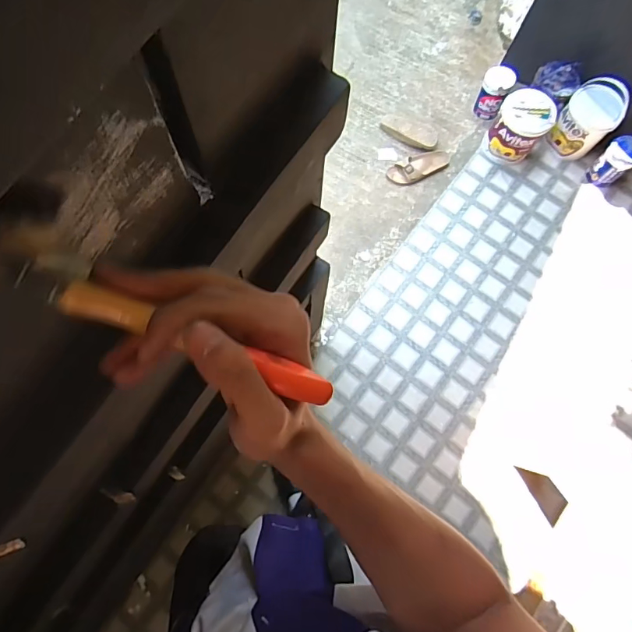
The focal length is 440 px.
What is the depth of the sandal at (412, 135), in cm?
174.6
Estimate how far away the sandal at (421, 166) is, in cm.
169.3
